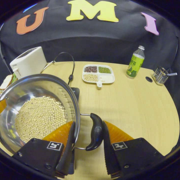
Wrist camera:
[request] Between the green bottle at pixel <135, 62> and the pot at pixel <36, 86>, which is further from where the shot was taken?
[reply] the green bottle
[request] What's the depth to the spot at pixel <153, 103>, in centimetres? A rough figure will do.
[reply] 30 centimetres
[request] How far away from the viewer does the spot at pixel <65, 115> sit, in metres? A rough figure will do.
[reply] 0.19 metres
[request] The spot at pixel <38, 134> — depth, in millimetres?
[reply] 147 millimetres
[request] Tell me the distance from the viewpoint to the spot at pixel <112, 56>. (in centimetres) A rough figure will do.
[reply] 55 centimetres
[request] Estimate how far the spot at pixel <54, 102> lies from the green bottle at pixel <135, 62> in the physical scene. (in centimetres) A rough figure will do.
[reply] 40 centimetres
